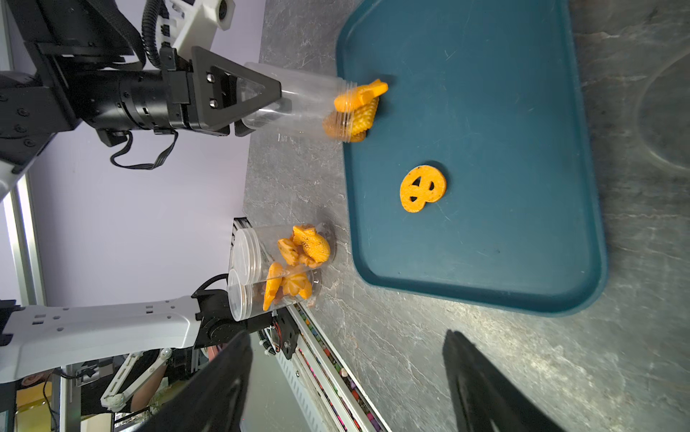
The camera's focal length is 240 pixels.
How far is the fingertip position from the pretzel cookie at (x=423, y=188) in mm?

167 millimetres

